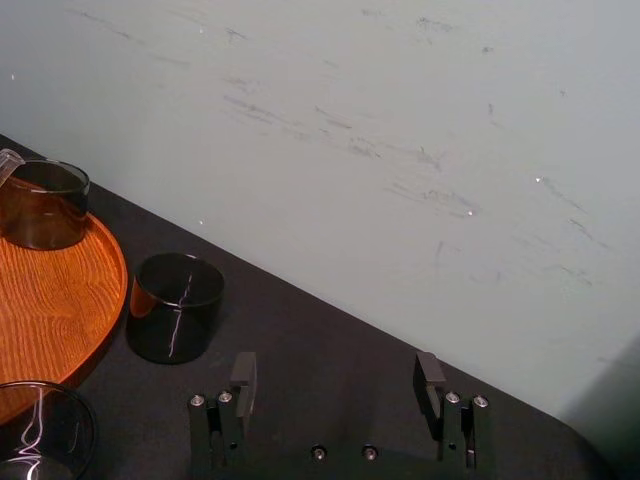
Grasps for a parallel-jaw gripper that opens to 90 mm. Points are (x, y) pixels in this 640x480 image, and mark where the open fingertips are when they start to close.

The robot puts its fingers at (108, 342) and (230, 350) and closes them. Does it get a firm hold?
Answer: No

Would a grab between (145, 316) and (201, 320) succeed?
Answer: No

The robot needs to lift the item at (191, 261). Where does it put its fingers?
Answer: [[115, 297], [230, 315]]

